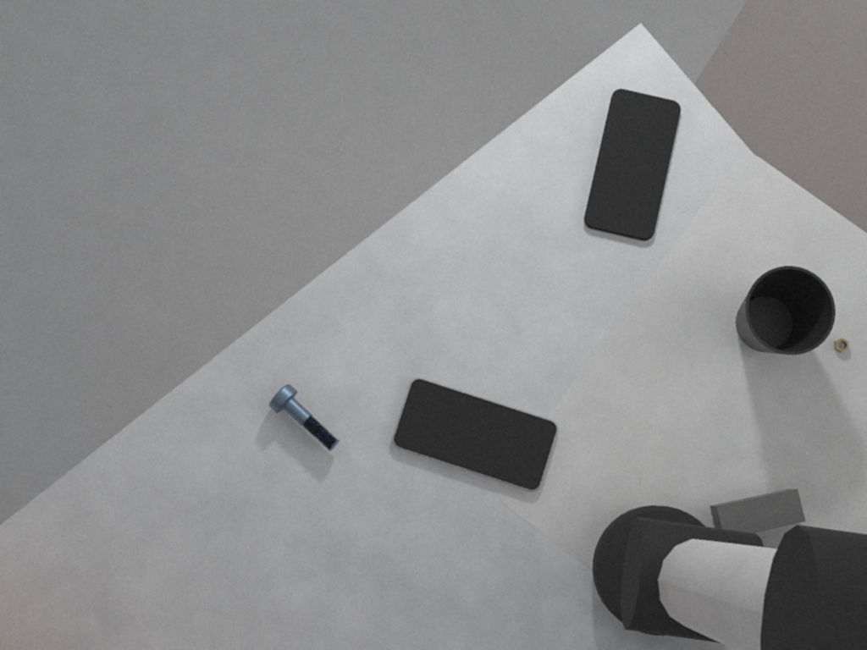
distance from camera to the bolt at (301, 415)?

~4.1 ft

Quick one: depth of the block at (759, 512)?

~4.0 ft

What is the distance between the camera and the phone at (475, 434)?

~4.1 ft

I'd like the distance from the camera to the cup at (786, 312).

~4.2 ft

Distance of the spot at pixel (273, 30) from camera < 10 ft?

Yep

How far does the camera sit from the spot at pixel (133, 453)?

~4.1 ft

